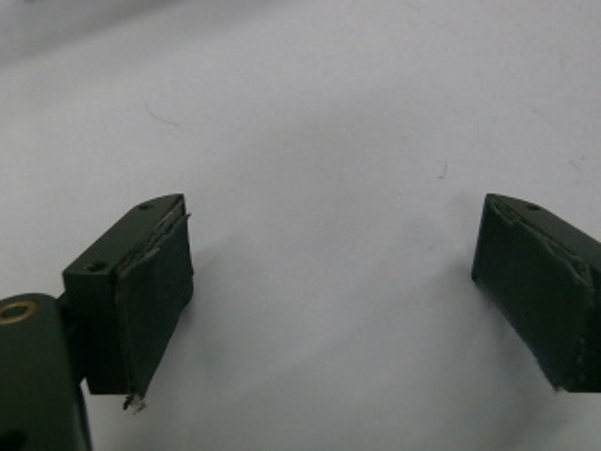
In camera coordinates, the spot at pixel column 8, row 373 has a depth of 5.1 centimeters.
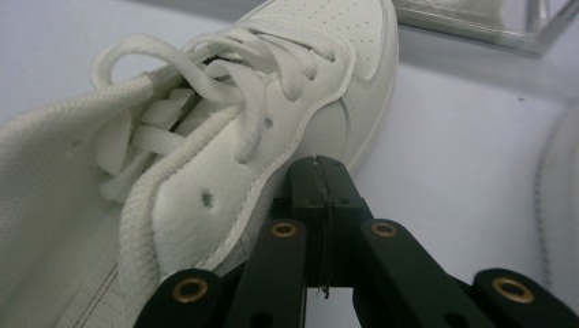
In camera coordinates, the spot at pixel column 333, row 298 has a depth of 14.0 centimeters.
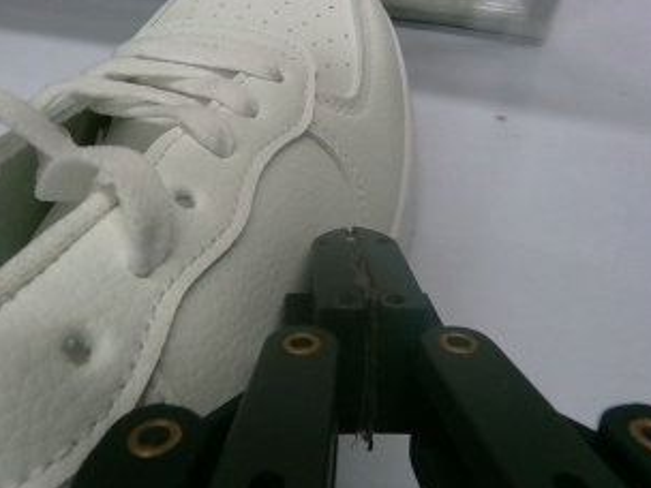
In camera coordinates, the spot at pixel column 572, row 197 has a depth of 16.8 centimeters.
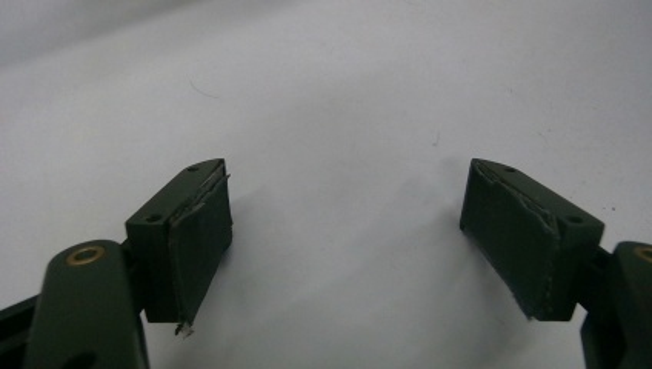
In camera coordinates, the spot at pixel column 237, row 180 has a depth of 11.5 centimeters.
